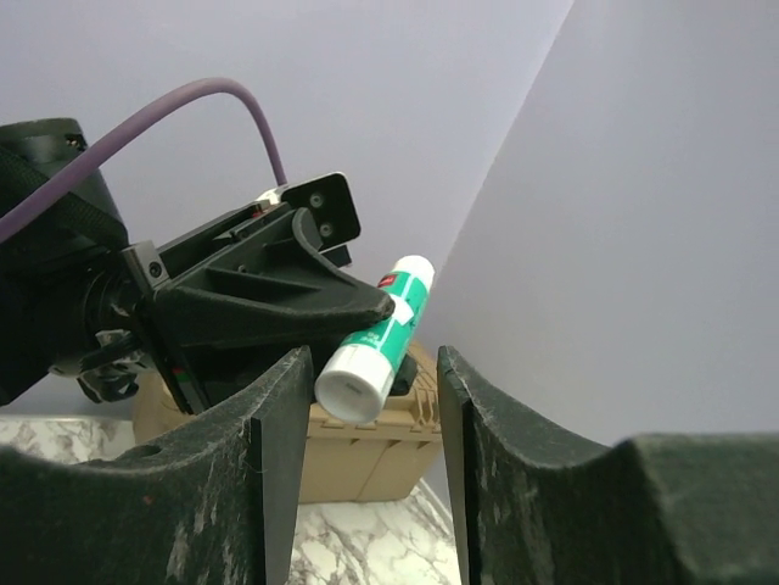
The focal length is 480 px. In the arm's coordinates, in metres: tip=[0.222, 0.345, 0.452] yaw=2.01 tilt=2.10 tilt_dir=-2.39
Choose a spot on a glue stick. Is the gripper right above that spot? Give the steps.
Glue stick: at (353, 386)
Going straight down, the gripper lands at: (374, 358)
Gap right in the picture ≈ -0.004 m
Gap up in the picture ≈ -0.021 m
Picture right, in the arm's axes = (cos(yaw), sin(yaw)) = (cos(2.01), sin(2.01)) = (-0.425, 0.905)
Picture up, in the arm's axes = (-sin(yaw), cos(yaw)) = (-0.905, -0.425)
Move = gap right · picture right + gap up · picture up = -0.004 · (-0.425, 0.905) + (-0.021) · (-0.905, -0.425) = (0.021, 0.005) m
Goal = tip + move = (0.222, 0.345) + (0.021, 0.005) = (0.243, 0.350) m
Distance to move = √(0.021² + 0.005²) = 0.022 m
Lined up (within 0.02 m)? 0.022 ≥ 0.02, so no
